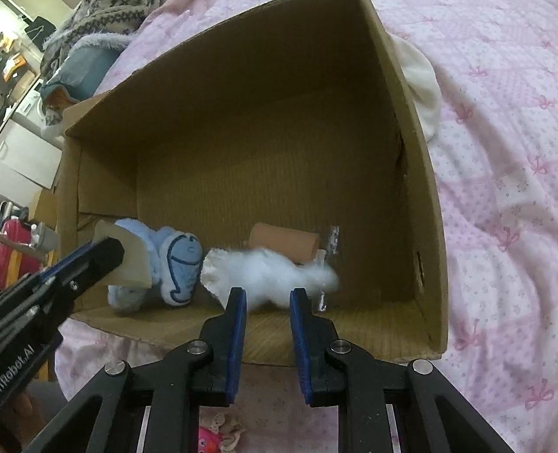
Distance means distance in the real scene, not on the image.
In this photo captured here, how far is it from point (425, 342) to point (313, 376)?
56mm

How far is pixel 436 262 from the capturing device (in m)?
0.087

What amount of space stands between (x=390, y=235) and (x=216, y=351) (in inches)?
5.67

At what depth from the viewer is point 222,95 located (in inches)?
7.80

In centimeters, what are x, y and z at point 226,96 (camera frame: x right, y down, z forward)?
(-4.3, -10.8, 20.1)

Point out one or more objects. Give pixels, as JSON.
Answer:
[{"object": "pink bed quilt", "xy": [532, 145]}, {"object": "lace frill", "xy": [213, 441]}]

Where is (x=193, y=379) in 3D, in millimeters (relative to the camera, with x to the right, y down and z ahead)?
(-24, 44, 66)

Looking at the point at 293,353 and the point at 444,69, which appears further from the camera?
the point at 444,69

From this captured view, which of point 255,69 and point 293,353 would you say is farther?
point 255,69

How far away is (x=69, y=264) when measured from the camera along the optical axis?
10.8 cm

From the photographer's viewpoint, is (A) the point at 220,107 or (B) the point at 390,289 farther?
(A) the point at 220,107

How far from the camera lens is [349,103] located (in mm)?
192

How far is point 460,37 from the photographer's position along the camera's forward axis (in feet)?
0.729

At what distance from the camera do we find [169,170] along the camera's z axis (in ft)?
0.858

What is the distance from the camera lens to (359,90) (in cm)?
18.8

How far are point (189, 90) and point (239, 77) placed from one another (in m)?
0.041

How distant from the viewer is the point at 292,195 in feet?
0.681

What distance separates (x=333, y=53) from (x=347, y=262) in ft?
0.485
